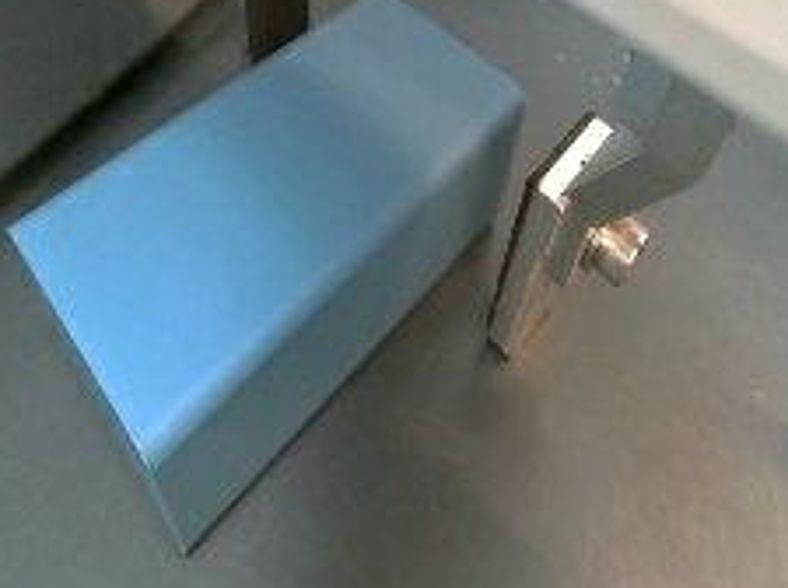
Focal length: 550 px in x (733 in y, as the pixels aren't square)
The object referred to as the block is roughly 9.7 centimeters long.
